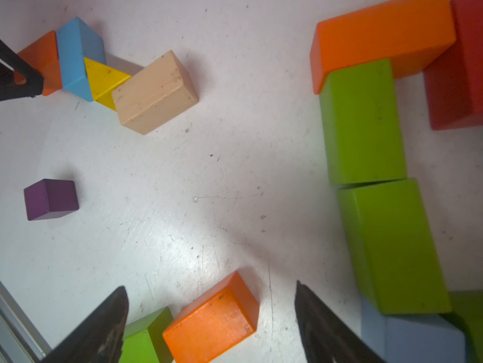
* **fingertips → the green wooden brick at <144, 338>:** 3.5 inches
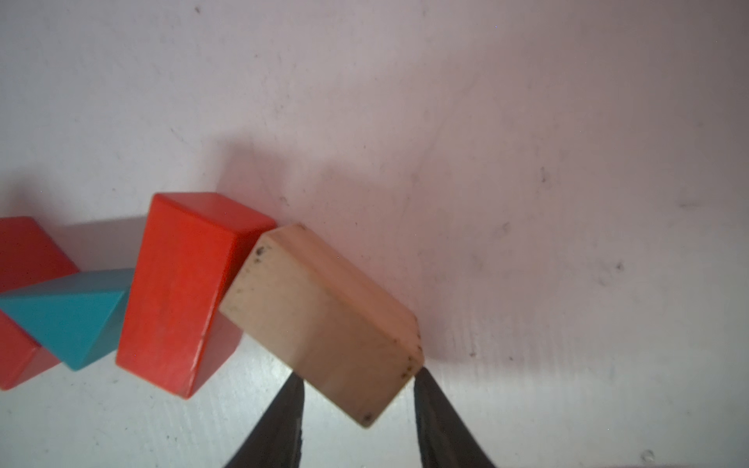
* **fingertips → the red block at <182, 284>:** 2.7 inches
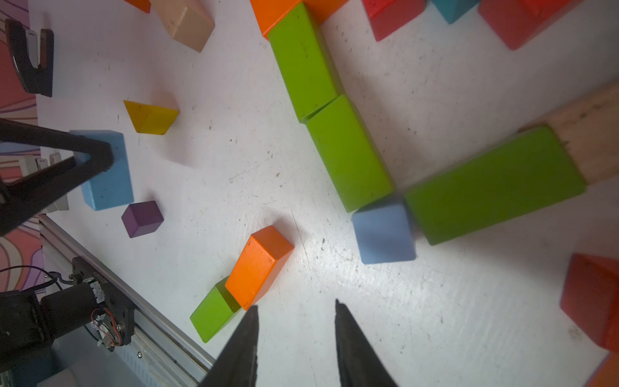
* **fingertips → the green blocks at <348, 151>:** 3.4 inches
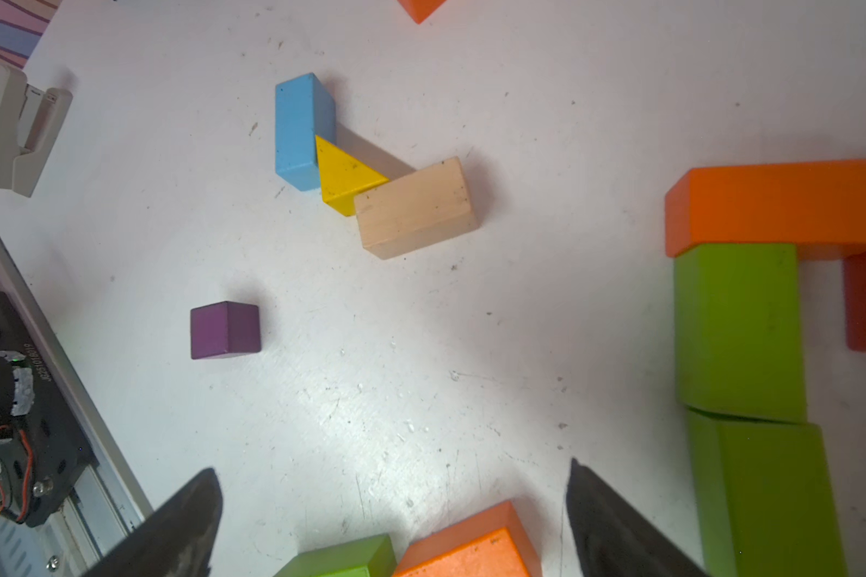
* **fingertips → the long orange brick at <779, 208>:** 6.8 inches
